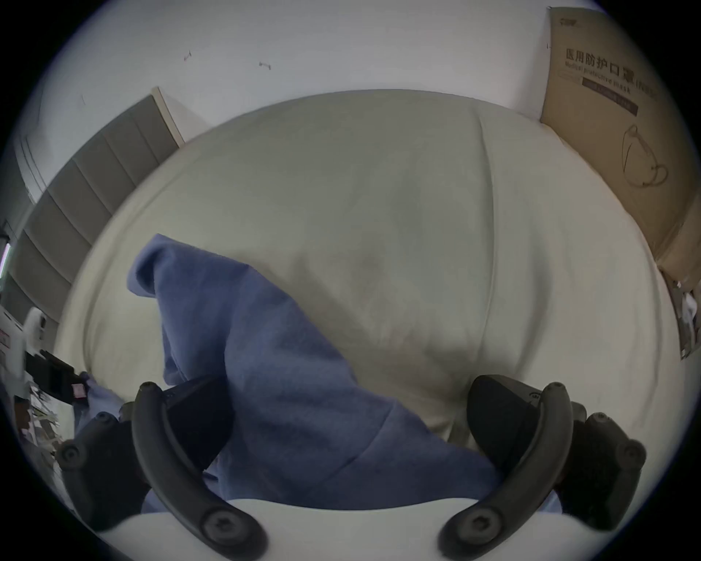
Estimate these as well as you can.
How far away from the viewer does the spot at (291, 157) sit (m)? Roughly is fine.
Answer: Approx. 0.20 meters
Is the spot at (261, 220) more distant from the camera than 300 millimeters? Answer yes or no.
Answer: No
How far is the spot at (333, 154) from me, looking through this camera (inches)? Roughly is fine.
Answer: Approx. 7 inches
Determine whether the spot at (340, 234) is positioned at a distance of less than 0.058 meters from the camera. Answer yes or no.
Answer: No
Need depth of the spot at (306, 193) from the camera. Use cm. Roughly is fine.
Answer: Approx. 15 centimeters
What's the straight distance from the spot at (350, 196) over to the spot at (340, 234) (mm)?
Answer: Approx. 35 millimeters
